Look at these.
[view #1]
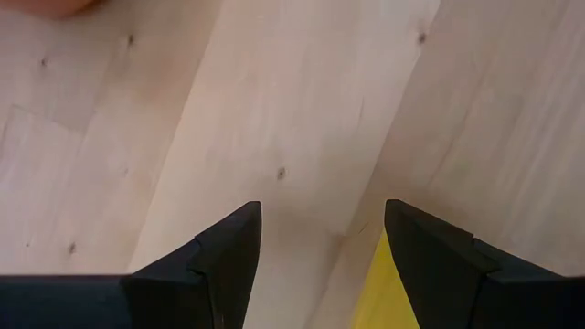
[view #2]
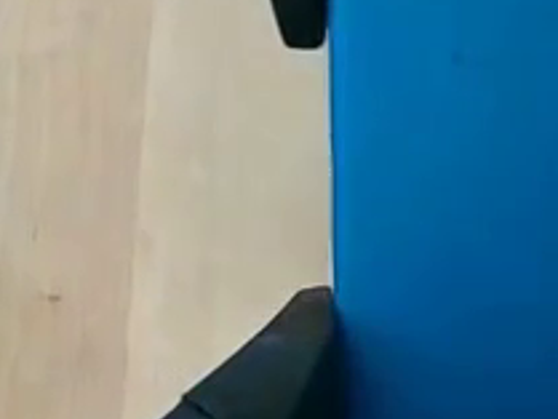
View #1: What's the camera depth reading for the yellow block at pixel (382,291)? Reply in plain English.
Somewhere near 130 millimeters.
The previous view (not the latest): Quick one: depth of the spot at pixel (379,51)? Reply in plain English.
It's about 129 millimeters away.
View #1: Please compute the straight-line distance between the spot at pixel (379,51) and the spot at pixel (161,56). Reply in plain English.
Roughly 103 millimeters in a straight line.
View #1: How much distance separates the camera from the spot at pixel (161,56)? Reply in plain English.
Somewhere near 142 millimeters.
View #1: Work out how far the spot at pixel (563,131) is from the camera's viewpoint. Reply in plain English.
Estimated at 119 millimeters.
